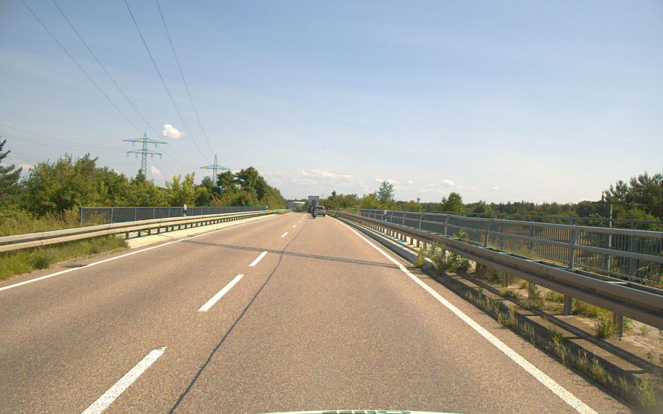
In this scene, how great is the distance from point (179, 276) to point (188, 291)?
2.10 meters

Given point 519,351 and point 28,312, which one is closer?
point 519,351

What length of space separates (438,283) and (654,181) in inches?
2637

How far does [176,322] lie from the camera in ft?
24.8

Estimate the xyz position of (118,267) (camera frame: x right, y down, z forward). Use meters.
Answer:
(-5.34, 1.50, 13.65)

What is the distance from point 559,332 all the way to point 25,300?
8.11 metres

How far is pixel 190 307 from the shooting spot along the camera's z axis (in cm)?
866

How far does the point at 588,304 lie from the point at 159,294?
6891mm

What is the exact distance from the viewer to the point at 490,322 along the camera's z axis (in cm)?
776

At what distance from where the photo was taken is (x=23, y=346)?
616 centimetres

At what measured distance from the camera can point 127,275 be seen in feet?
39.8

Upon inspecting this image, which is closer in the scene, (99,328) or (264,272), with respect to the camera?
(99,328)

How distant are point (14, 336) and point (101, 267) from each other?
7133 millimetres

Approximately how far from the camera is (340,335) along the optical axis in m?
6.90

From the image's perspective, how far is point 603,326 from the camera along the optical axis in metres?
6.60

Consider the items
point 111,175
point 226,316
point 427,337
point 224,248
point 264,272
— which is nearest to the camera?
point 427,337

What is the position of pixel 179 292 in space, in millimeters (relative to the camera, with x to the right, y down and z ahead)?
(-2851, 1529, 10091)

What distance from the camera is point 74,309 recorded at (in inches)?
328

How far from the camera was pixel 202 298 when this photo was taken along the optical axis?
9.44 meters

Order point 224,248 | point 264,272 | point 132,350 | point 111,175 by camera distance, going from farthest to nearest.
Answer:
point 111,175 → point 224,248 → point 264,272 → point 132,350

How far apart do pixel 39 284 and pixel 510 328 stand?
891cm

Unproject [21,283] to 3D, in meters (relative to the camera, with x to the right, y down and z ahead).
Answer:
(-6.10, 1.48, 10.79)

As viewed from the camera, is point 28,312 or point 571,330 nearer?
point 571,330
